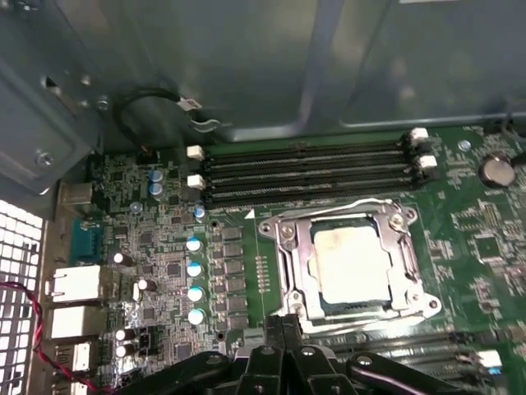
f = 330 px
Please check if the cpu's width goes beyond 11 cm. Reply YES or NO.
NO
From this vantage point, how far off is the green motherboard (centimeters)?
Approximately 20.8 cm.
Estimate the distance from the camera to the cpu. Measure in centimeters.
19.4 cm.
